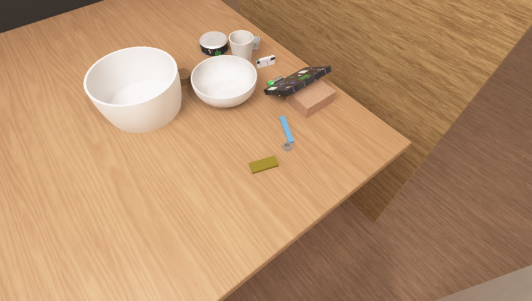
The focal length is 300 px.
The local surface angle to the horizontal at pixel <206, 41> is 0 deg.
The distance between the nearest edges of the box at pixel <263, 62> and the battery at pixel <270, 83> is 6.2 cm.
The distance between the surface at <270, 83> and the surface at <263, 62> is 8.5 cm.
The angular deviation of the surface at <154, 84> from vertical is 90 deg.
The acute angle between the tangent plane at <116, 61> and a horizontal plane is 88 deg.
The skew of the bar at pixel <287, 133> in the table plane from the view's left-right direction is 76 deg.
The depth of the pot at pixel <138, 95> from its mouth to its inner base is 9.6 cm.
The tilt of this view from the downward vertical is 36 deg.
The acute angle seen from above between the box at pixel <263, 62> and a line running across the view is 23 deg.
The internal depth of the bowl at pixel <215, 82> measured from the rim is 5.7 cm.
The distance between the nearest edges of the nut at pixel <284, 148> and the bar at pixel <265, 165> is 2.9 cm.
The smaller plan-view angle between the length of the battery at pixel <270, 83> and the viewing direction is 52 deg.
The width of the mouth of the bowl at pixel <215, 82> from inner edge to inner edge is 16.0 cm.
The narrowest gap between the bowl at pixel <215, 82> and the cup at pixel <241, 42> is 2.1 cm.
